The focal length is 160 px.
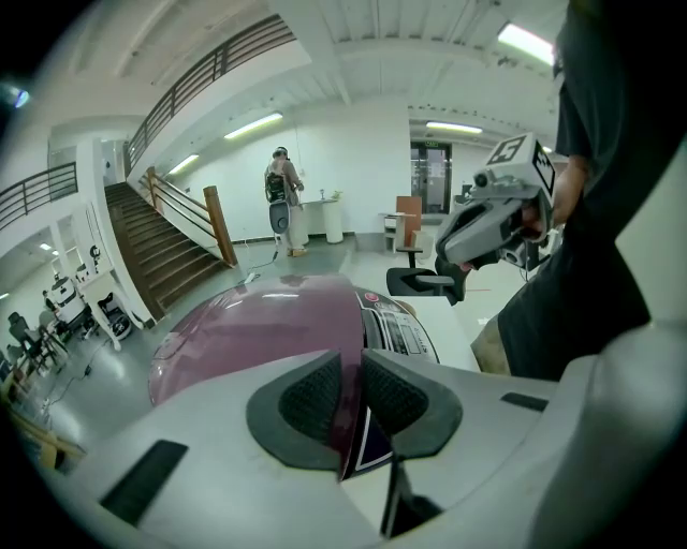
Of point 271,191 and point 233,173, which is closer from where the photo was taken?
point 271,191

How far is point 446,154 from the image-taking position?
11.899 ft

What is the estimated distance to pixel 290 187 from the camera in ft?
6.717

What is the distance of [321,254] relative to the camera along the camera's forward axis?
94.88 inches

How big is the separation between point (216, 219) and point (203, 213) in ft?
1.726

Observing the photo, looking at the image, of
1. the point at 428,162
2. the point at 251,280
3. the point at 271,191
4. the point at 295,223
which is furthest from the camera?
the point at 428,162

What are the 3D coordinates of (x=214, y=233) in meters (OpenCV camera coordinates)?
(-2.093, -0.615, 2.081)

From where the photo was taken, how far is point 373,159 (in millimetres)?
2360

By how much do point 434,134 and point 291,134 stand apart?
11.738 feet

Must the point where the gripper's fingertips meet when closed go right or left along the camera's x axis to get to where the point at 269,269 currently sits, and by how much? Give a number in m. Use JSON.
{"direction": "left", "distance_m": 1.058}

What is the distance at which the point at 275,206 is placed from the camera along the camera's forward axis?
205.7 centimetres

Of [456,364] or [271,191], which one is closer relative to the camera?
[456,364]

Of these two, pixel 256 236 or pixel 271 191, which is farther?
pixel 256 236

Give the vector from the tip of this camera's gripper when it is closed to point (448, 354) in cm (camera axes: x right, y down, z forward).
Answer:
(24.0, 14.9, 22.4)

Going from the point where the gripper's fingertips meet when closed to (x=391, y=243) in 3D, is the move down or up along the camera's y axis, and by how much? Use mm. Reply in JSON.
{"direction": "up", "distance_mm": 528}

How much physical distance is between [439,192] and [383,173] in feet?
9.451

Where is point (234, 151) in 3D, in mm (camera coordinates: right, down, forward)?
(-2363, -2534, 2500)

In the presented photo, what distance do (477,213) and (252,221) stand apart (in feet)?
12.965

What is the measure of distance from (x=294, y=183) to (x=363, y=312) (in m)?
2.350

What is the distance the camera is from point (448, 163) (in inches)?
145.81

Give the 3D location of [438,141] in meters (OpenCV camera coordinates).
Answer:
(2.480, -3.585, 3.322)

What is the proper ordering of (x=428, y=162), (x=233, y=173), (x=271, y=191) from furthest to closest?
1. (x=428, y=162)
2. (x=233, y=173)
3. (x=271, y=191)

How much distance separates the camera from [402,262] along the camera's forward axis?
2.388 m

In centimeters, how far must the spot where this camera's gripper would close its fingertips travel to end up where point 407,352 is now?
5.8

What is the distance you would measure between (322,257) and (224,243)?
153.2cm

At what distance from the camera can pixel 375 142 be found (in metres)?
2.217

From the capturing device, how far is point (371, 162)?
2.389 metres
